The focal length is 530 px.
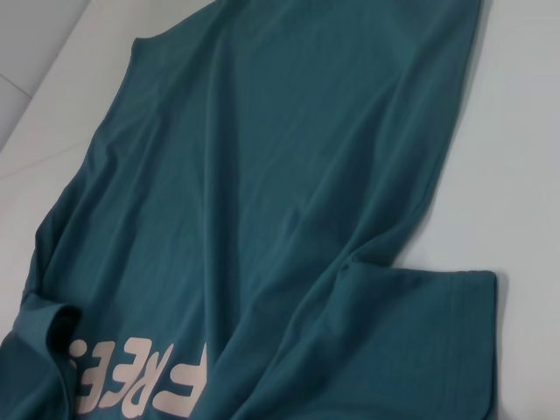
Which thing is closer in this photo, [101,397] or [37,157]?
[101,397]

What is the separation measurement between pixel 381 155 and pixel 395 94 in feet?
0.161

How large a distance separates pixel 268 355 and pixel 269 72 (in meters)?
0.278

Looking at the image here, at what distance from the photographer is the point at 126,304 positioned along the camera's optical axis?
424 mm

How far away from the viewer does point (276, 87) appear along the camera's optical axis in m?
0.461

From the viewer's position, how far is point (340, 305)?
0.286m

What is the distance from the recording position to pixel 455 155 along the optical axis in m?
0.302

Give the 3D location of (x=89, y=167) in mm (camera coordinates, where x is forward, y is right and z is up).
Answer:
(624, -228, 52)

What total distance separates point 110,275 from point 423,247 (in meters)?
0.287

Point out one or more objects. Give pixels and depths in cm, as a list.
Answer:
- shirt (288, 175): 38.5 cm

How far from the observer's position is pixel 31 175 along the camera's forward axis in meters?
0.773

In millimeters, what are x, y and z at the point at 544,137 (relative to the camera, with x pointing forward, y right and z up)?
(272, 132, 38)

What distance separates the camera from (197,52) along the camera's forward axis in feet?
1.986

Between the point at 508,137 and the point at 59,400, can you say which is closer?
the point at 508,137

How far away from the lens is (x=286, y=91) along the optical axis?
1.473ft

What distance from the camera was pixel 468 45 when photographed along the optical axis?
33.9 cm

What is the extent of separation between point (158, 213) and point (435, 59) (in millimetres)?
264

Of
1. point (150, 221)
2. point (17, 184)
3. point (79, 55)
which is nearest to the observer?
point (150, 221)
